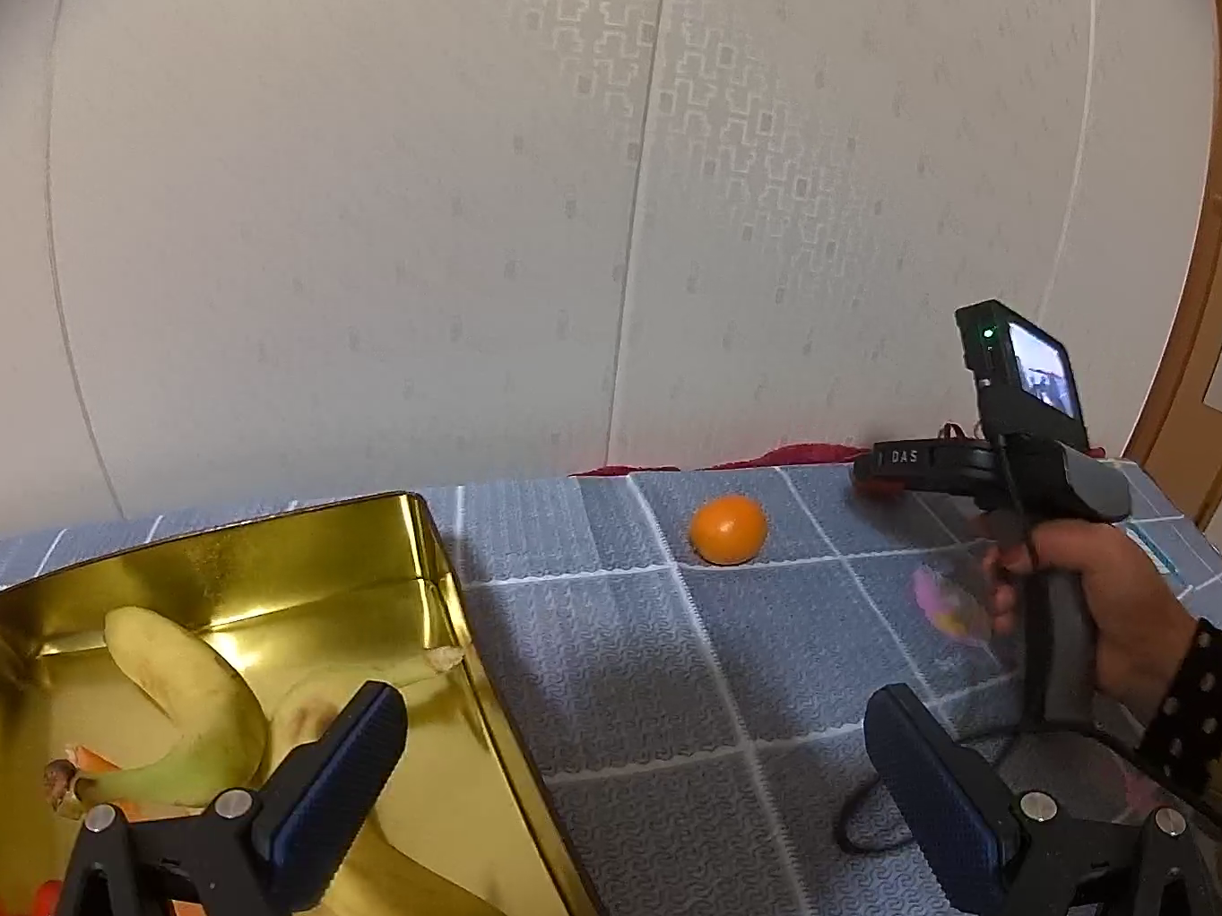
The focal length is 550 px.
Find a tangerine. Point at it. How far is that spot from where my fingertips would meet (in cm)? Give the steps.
Where the fingertips would meet: pixel (633, 666), depth ≈ 13.1 cm
Tangerine: pixel (728, 528), depth ≈ 27.4 cm
Ahead = object depth − fingertip depth = 27.4 − 13.1 = 14.3 cm
Right of the fingertips ≈ 4.7 cm
Down from the fingertips ≈ -3.2 cm
Distance = √(ahead² + right² + down²) = √(14.3² + 4.7² + (-3.2)²) = 15.4 cm
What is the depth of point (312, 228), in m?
0.233
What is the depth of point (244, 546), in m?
0.194
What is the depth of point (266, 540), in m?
0.198
